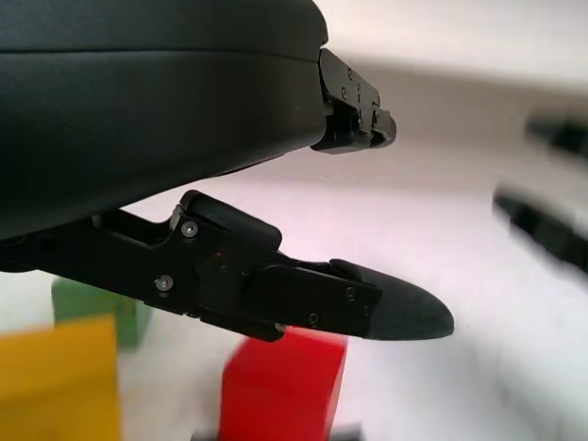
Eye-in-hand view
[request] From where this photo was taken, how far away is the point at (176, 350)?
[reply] 218mm
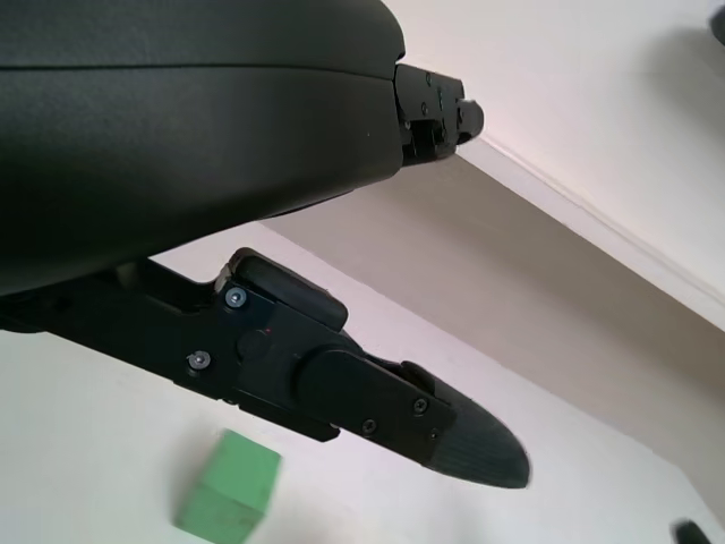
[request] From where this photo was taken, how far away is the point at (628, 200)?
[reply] 570mm
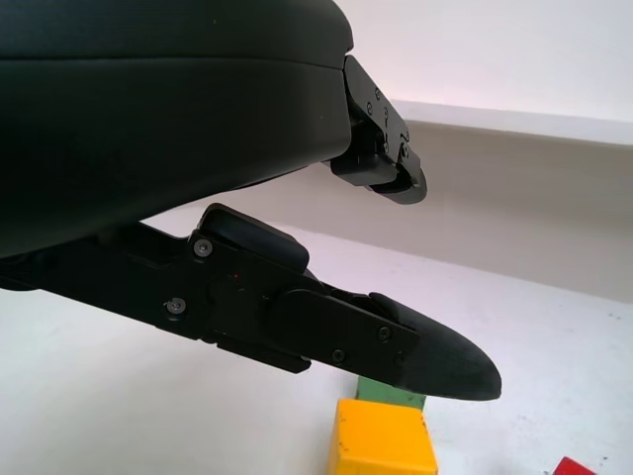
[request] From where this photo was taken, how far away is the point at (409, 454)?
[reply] 171mm
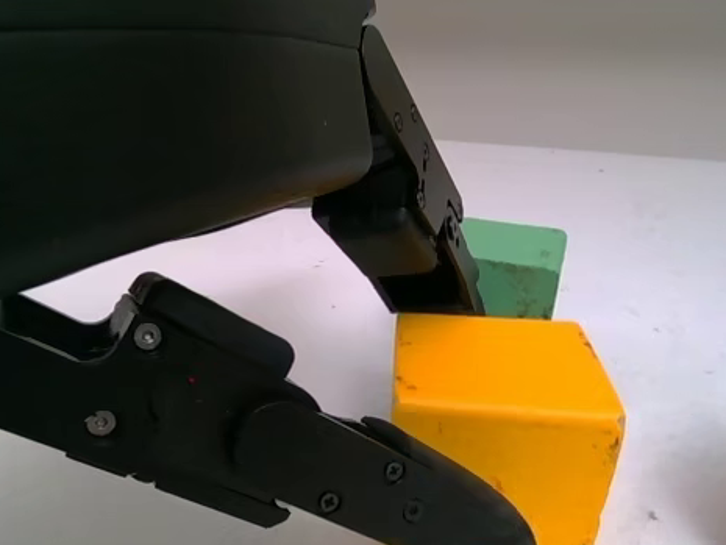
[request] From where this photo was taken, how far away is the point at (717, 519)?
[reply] 162mm
